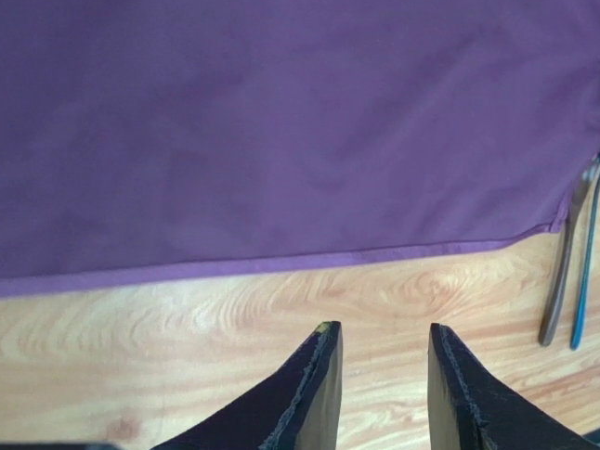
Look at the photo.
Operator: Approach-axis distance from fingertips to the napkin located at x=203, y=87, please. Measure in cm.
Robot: 15.0 centimeters
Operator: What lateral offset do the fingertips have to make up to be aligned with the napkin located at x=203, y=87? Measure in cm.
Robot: left by 8.3 centimeters
